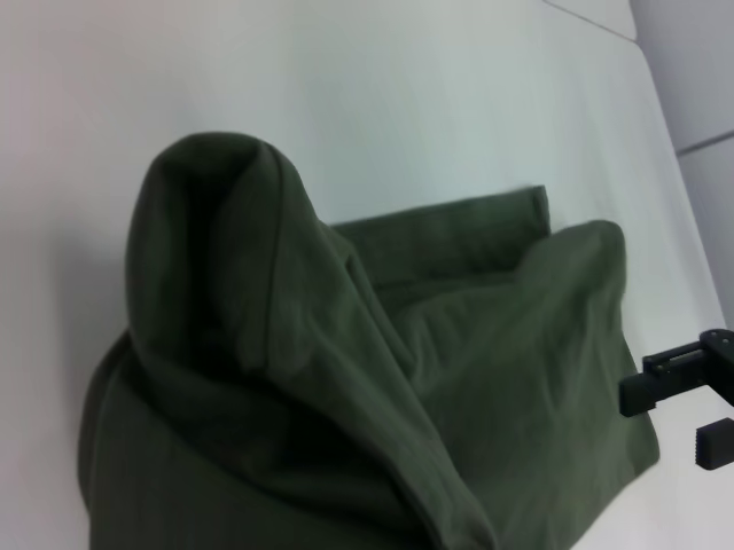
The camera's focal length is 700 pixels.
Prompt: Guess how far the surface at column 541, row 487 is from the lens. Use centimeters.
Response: ~42.3 cm

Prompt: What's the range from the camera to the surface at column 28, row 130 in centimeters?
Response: ~26.2 cm

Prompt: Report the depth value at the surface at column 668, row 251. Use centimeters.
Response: ~74.7 cm

